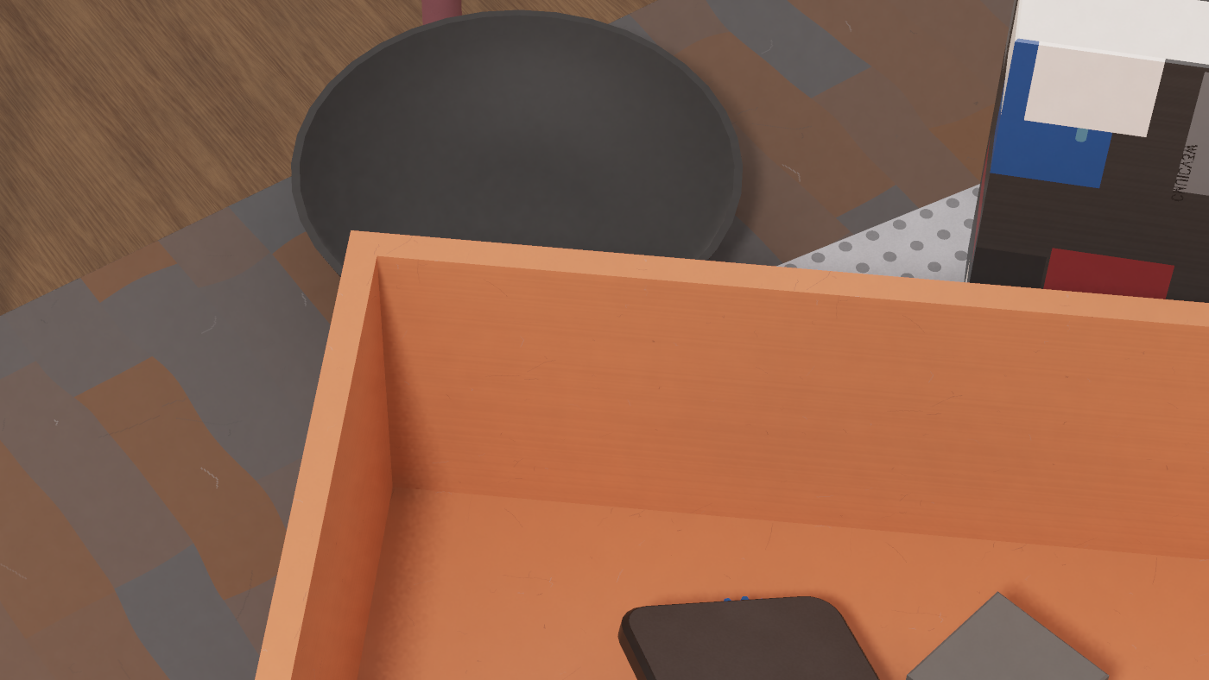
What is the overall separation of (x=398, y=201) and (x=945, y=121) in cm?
21.3

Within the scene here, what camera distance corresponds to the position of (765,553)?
0.89 metres

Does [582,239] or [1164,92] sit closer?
[1164,92]

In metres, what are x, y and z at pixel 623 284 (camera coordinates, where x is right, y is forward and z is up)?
(0.006, 0.812, 0.017)

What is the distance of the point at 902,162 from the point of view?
39.75 inches

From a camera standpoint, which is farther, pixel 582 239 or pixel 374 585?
pixel 582 239

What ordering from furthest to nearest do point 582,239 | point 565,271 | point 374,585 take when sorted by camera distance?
point 582,239 > point 374,585 > point 565,271

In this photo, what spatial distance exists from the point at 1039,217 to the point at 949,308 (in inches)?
3.46

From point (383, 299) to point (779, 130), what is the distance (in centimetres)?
24.4

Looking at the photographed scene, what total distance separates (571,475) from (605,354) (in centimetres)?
6.5

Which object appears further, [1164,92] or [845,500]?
[845,500]

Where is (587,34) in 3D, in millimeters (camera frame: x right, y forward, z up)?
(-6, 1000, 115)

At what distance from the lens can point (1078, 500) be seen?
87.1 centimetres

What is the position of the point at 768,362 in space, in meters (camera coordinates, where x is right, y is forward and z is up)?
(0.051, 0.833, -0.007)

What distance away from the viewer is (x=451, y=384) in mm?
857

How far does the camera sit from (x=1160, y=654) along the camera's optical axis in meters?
0.86

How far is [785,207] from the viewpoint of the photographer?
0.99m

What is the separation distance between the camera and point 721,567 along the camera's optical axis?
0.88 meters

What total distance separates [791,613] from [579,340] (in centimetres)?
10.9

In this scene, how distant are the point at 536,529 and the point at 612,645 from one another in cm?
5.3

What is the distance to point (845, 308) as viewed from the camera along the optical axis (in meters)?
0.81

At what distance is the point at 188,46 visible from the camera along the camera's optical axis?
84.83 inches

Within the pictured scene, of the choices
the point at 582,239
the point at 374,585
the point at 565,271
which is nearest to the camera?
the point at 565,271
